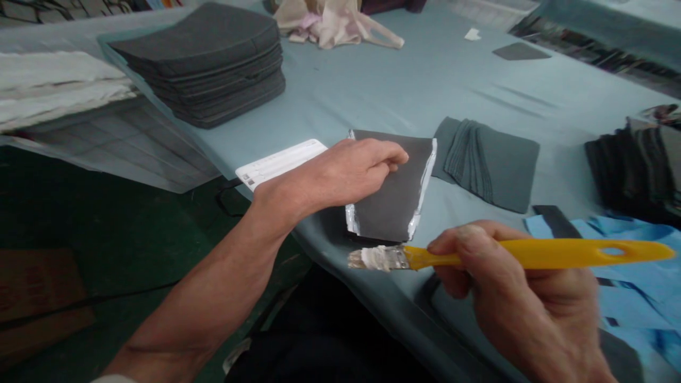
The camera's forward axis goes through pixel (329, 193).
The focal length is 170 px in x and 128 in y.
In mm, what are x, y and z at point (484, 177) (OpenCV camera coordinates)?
(270, -37, 294)

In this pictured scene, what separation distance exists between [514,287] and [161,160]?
110.4 cm

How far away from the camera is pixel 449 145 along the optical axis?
343 millimetres

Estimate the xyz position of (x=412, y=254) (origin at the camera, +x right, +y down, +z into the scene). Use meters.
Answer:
(0.064, 0.063, 0.132)

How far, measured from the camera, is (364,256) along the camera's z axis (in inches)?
6.16

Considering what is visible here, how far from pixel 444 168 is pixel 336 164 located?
0.28 m

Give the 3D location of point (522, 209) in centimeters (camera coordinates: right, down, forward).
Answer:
(32.4, 3.5, 28.3)

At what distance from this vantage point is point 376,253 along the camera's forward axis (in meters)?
0.15

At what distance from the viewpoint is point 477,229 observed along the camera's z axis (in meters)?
0.10

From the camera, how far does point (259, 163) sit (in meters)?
0.25

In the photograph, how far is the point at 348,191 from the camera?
131mm

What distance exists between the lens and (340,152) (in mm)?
140

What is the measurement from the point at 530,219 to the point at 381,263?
30.9 cm

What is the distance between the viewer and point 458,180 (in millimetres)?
294

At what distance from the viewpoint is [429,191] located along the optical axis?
0.923 ft

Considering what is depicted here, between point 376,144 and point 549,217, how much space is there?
1.209 ft

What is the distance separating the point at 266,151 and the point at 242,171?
0.273 ft
